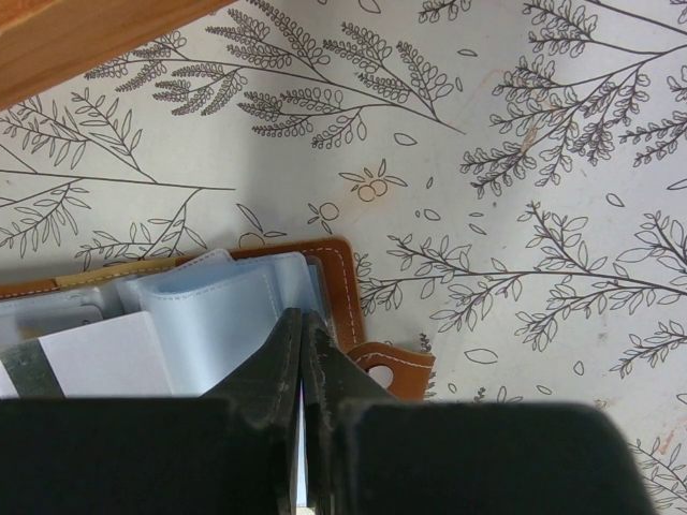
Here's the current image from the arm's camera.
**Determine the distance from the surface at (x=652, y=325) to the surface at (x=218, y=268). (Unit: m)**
It comes to 0.133 m.

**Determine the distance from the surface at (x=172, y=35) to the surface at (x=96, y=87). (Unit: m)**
It comes to 0.030 m.

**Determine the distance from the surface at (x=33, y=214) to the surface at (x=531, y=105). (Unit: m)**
It comes to 0.162 m.

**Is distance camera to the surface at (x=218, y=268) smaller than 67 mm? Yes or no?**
No

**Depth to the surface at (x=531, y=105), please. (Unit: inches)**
5.1 in.

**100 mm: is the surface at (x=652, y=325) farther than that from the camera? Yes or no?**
Yes

